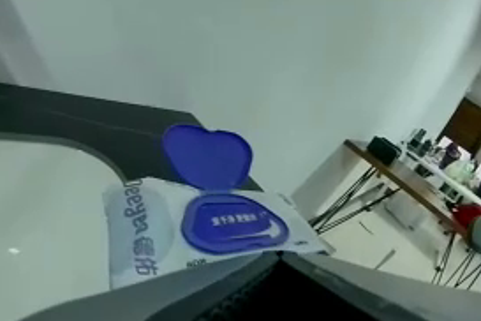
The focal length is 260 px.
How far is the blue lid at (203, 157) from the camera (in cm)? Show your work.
Physical span: about 9.7 cm
Opposite edges: (165, 151), (249, 166)
Span in the image = sqrt((249 - 165)^2 + (166 - 151)^2) = 85 px
Distance = focal length * physical span / span in the image = 260 * 9.7 / 85 = 29.7 cm
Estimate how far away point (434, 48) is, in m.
1.495
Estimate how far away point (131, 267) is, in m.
0.152
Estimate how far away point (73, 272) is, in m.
0.154
